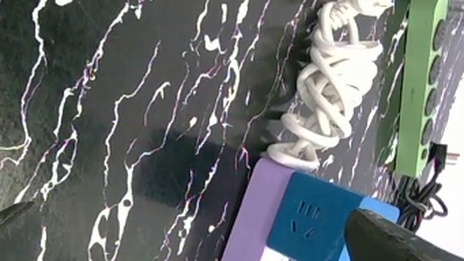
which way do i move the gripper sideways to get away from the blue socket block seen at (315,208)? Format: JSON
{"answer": "left"}
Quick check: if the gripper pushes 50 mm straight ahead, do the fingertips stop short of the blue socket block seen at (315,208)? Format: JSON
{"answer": true}
